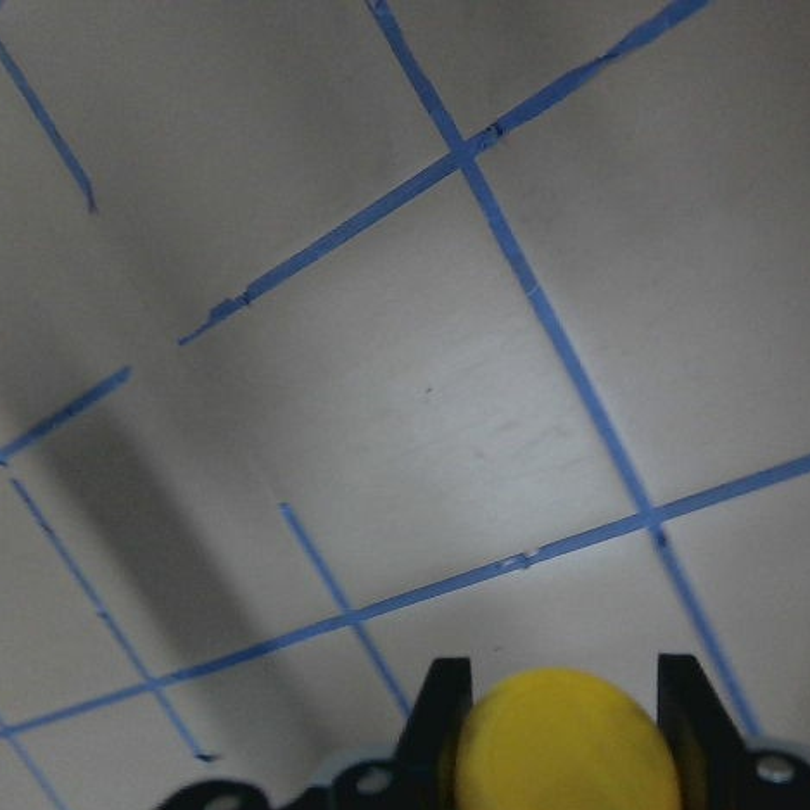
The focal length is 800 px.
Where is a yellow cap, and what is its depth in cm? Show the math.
Position in the image: (560, 752)
Edge pixels: (460, 748), (667, 748)
Size in pixels = 667 - 460 = 207 px
True size ~ 3.5 cm
Depth = focal length * true size / size in pixels = 800 * 3.5 / 207 = 13.5 cm
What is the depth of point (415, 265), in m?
0.475
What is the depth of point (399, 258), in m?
0.477
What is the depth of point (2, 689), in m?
0.784
